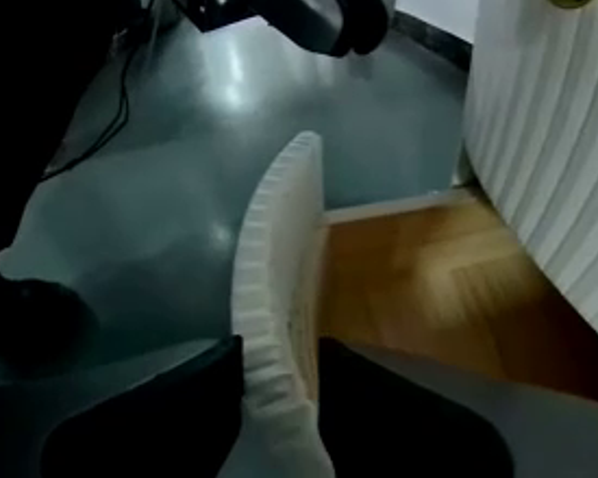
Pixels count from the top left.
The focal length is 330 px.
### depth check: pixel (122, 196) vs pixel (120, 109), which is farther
pixel (120, 109)

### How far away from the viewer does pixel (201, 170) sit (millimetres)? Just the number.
670

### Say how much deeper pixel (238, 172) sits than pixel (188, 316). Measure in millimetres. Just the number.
207

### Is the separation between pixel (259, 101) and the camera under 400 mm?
No

